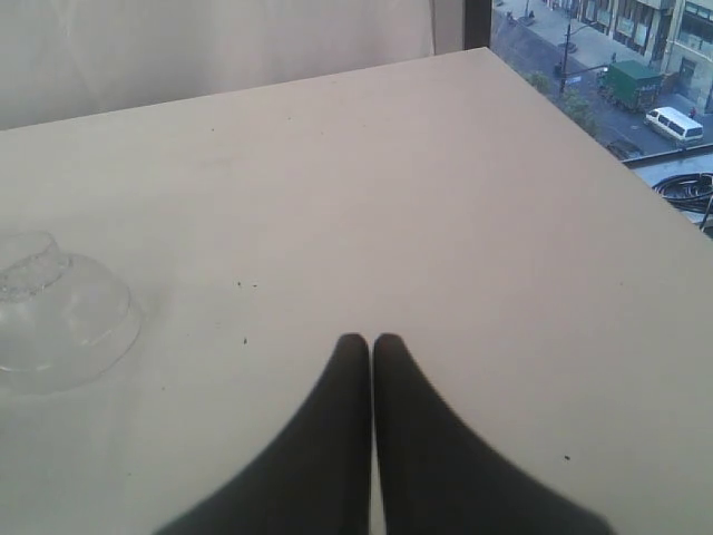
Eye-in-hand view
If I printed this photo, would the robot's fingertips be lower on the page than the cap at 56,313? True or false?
True.
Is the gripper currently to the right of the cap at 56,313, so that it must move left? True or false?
True
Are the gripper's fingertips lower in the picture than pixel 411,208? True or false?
True.
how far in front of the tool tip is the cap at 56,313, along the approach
The cap at 56,313 is 20.4 centimetres ahead.
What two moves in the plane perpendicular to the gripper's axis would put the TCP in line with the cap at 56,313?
Move 18.2 centimetres left and 8.5 centimetres down.
